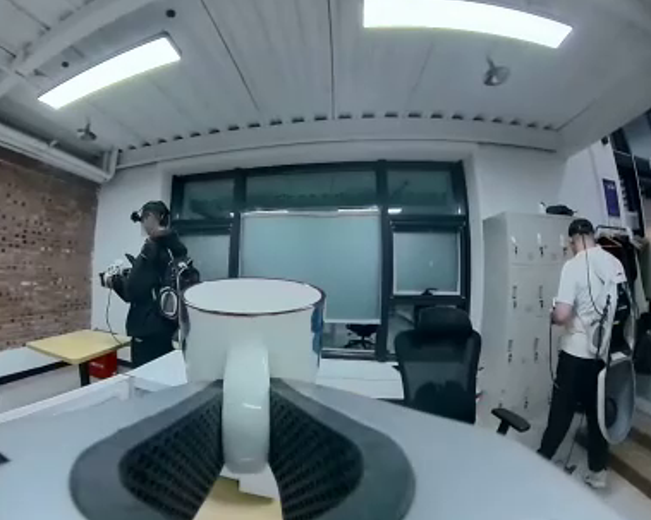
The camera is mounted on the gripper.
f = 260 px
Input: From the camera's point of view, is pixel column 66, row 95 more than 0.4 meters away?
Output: Yes
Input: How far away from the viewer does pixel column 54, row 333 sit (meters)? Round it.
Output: 1.95
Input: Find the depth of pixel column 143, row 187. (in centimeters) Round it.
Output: 268
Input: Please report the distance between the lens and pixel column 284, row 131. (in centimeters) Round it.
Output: 265
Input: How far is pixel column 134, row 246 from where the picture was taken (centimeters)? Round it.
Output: 265
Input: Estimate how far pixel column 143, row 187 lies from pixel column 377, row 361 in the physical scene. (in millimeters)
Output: 3553
